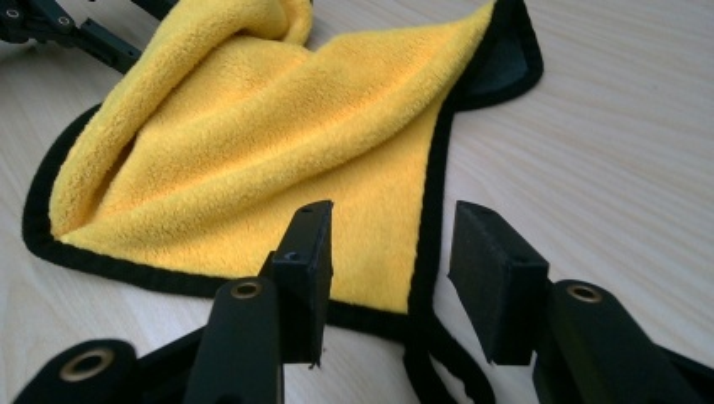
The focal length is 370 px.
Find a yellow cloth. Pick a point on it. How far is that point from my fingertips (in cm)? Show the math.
Where the fingertips would meet: at (385, 230), depth ≈ 11.2 cm
Yellow cloth: at (248, 127), depth ≈ 18.6 cm
Ahead = object depth - fingertip depth = 18.6 - 11.2 = 7.4 cm
Right of the fingertips ≈ -6.4 cm
Down from the fingertips ≈ -4.7 cm
Distance = √(ahead² + right² + down²) = √(7.4² + (-6.4)² + (-4.7)²) = 10.9 cm
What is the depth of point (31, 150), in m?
0.227
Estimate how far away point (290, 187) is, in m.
0.184
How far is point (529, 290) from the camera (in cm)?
7.1
